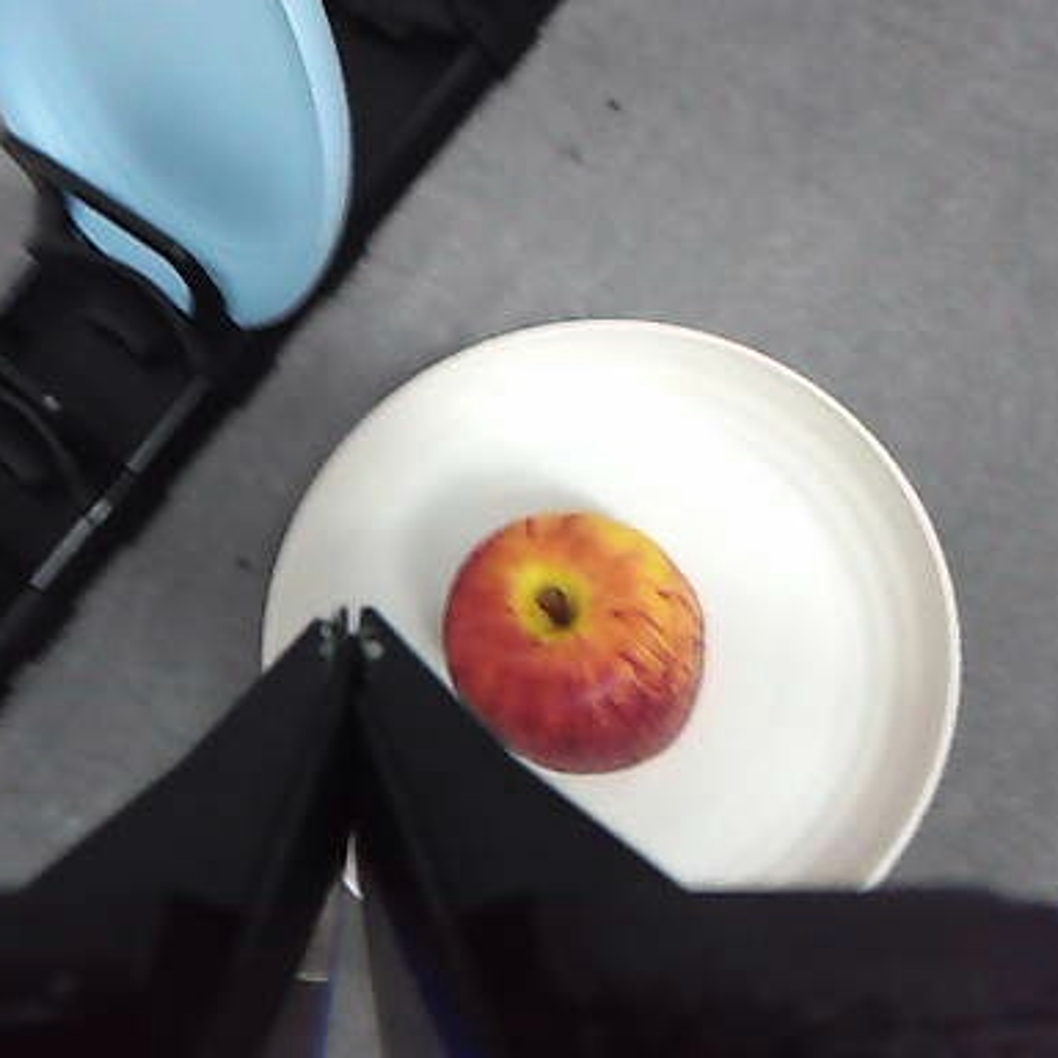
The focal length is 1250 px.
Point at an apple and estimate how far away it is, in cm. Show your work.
Pixel: (568, 615)
Edge pixels: (444, 643), (703, 643)
Span in pixels = 703 - 444 = 259 px
Actual span ≈ 6.9 cm
Depth = focal length * actual span / span in pixels = 1250 * 6.9 / 259 = 33.3 cm
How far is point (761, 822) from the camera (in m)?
0.35
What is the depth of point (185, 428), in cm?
45.5
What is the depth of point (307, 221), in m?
0.40
